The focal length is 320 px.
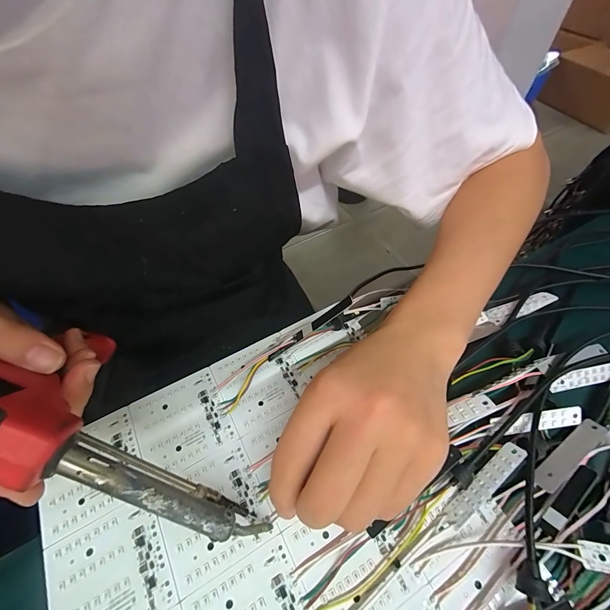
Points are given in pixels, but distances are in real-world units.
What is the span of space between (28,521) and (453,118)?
1.020 metres

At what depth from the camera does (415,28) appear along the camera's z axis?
16.8 cm

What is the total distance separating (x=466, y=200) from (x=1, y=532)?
1.016 m

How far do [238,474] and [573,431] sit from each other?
0.692 feet

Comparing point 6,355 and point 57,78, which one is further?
point 6,355

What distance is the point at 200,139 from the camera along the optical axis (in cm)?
18.2

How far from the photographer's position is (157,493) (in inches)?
5.77

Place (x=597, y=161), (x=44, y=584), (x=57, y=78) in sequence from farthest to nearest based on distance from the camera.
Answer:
1. (x=597, y=161)
2. (x=44, y=584)
3. (x=57, y=78)

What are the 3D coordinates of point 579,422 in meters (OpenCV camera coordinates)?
(0.174, 0.075, 0.196)

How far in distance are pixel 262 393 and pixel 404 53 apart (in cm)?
21.9

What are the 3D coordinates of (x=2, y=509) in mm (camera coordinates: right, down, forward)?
(-644, 436, 677)

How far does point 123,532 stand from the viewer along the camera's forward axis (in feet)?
0.573

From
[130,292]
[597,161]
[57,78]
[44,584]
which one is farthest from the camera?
[597,161]

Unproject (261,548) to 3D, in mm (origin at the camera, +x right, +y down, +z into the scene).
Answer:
(-24, 133, 170)

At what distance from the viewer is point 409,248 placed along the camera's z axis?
1.191 meters

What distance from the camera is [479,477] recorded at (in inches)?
7.04

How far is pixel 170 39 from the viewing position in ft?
0.481

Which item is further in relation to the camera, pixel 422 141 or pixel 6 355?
pixel 422 141

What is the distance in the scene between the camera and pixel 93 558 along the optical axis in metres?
0.168

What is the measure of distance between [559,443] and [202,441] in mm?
222

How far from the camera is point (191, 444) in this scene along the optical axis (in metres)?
0.201

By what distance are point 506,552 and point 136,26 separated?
0.309 metres

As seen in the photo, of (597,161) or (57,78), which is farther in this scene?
(597,161)
